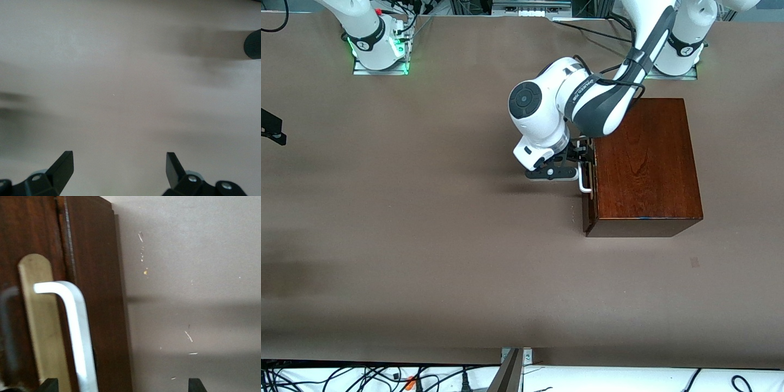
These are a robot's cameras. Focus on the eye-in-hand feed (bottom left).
(1) how much left or right till im lined up with the handle bar at (80, 342)
I need it in centimetres. Roughly is fine.
Solution: left by 3 centimeters
(2) If I want the fingers aimed exactly at the pale brass-coloured plate at (39, 332), how do I shift them without going forward (centimetres)? Roughly is fine.
Solution: left by 6 centimeters and up by 4 centimeters
(3) Up or down in my own frame, to aim at the handle bar at (80, 342)?
Solution: up
